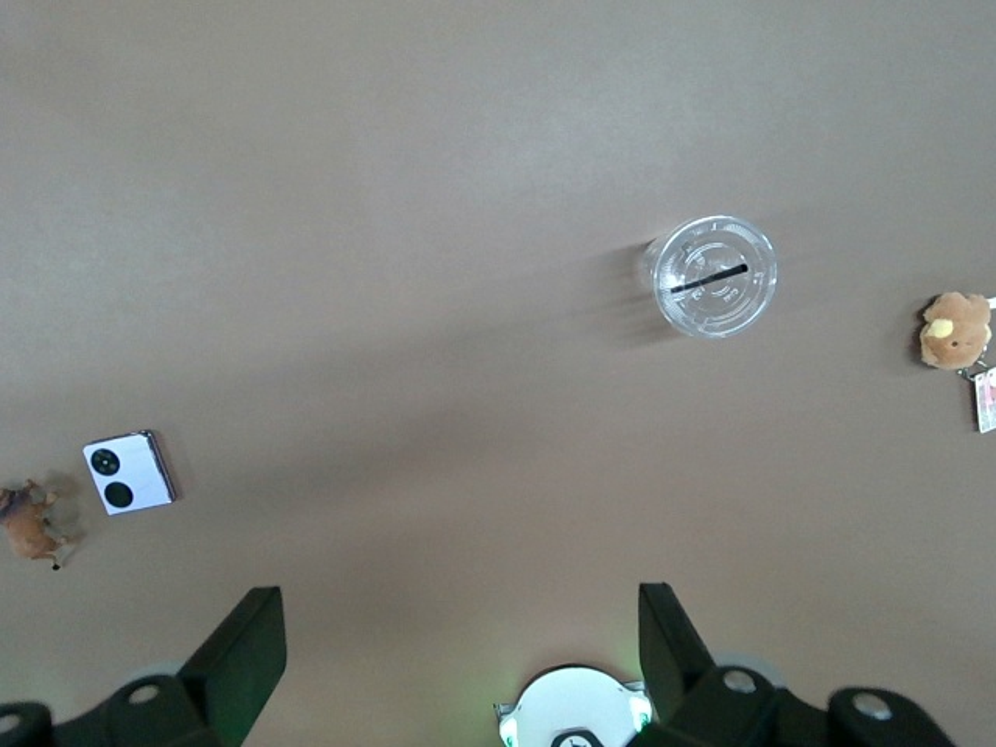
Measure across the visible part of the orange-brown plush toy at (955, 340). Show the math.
True size: about 7.7 cm
Opposite edges: (955, 293), (955, 369)
Size in pixels = 369 - 293 = 76 px
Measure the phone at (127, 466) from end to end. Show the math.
True size: about 8.5 cm
Opposite edges: (117, 436), (141, 508)
Size in pixels = sqrt((141 - 117)^2 + (508 - 436)^2) = 76 px
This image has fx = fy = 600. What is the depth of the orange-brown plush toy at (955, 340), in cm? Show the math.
Distance = focal length * true size / size in pixels = 600 * 7.7 / 76 = 60.8 cm
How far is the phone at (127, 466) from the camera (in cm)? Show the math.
Distance = focal length * true size / size in pixels = 600 * 8.5 / 76 = 67.1 cm
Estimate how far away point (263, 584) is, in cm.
70.8
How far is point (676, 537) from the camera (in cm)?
68.6
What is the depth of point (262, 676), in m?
0.136
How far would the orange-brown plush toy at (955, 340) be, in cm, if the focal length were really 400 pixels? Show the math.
Distance = focal length * true size / size in pixels = 400 * 7.7 / 76 = 40.5 cm
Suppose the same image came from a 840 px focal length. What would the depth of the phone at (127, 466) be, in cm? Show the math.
Distance = focal length * true size / size in pixels = 840 * 8.5 / 76 = 93.9 cm
